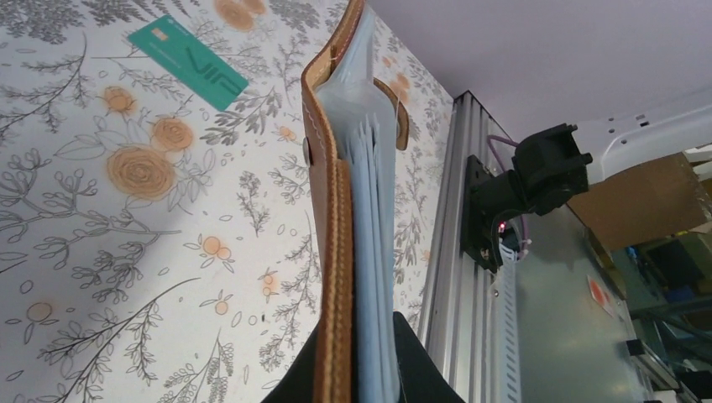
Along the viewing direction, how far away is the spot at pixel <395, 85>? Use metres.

Roughly 0.539 m from the viewpoint.

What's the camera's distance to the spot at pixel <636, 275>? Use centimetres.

The spot at pixel <636, 275> sits about 393.7 cm away.

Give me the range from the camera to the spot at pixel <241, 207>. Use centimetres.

27.4 cm from the camera.

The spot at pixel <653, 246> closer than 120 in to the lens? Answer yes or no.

No

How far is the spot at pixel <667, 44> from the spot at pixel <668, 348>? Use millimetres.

That's roughly 3454 mm.

